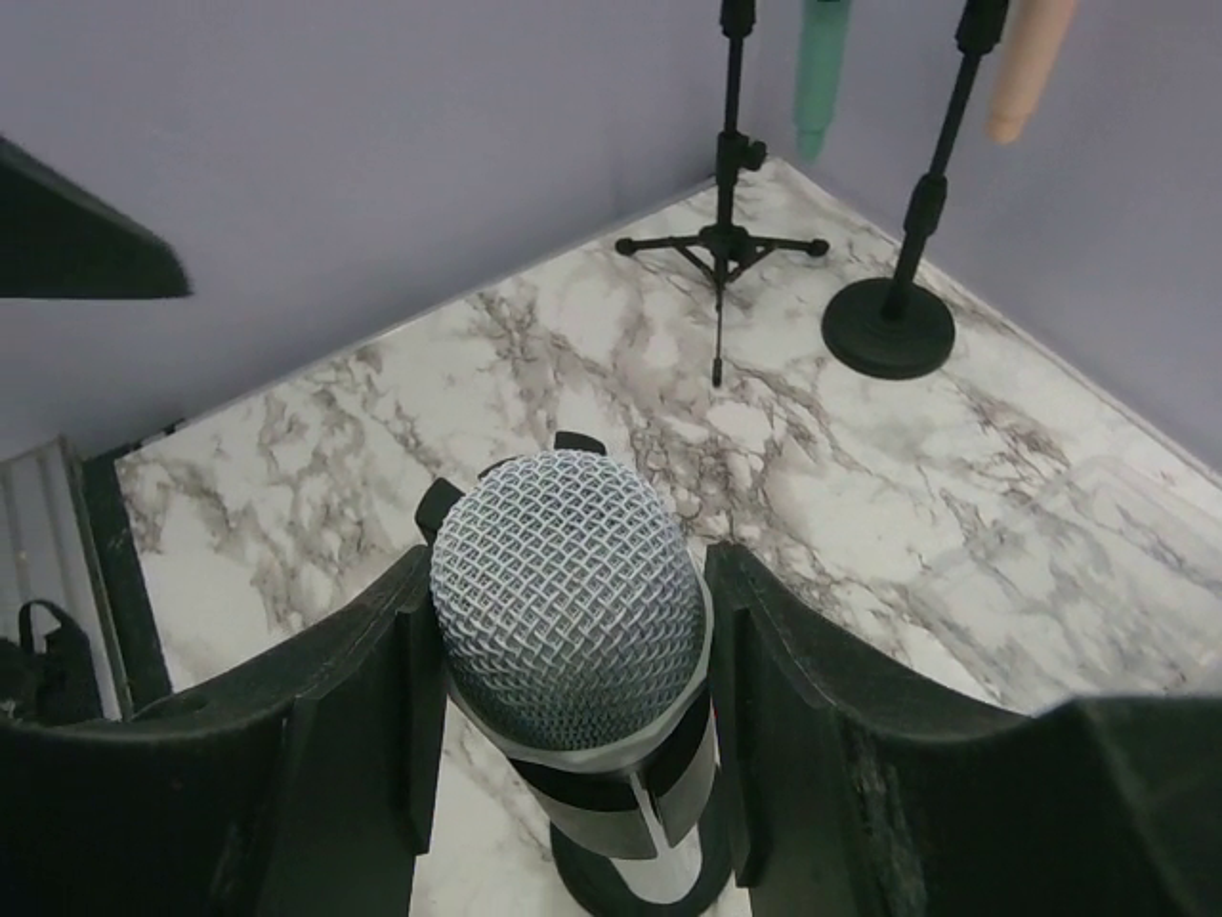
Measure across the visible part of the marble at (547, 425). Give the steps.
True span ≈ 78.3 cm
Endpoints: (198, 418), (1162, 440)
Span in pixels = sqrt((1162 - 198)^2 + (440 - 418)^2) = 964 px
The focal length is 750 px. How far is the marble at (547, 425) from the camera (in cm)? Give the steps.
Distance = focal length * true span / span in pixels = 750 * 78.3 / 964 = 60.9 cm
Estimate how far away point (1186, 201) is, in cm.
48.2
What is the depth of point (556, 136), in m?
0.699
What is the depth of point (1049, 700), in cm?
46.3
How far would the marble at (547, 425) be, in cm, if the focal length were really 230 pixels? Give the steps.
Distance = focal length * true span / span in pixels = 230 * 78.3 / 964 = 18.7 cm
